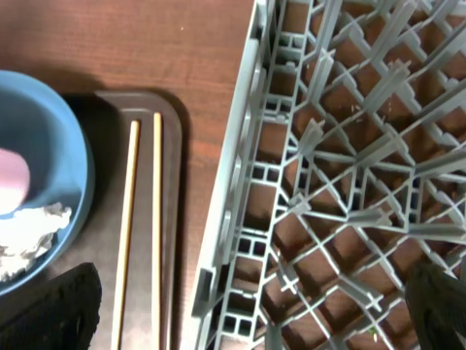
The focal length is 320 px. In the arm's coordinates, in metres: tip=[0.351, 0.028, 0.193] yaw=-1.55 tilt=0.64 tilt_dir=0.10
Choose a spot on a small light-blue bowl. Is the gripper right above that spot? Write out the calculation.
Small light-blue bowl: pixel (2, 110)
Spot straight below the gripper: (260, 256)
Error right in the image ≈ -0.257 m
Error up in the image ≈ 0.139 m
Image right, in the arm's axes = (cos(yaw), sin(yaw)) = (cos(-1.55), sin(-1.55)) = (0.021, -1.000)
Image up, in the arm's axes = (-sin(yaw), cos(yaw)) = (1.000, 0.021)
Move = error right × image right + error up × image up = -0.257 × (0.021, -1.000) + 0.139 × (1.000, 0.021) = (0.134, 0.260) m
Target = tip + move = (0.351, 0.028) + (0.134, 0.260) = (0.485, 0.288) m
Length of the move = √(0.134² + 0.260²) = 0.292 m
Lined up (within 0.02 m)? 0.292 ≥ 0.02, so no
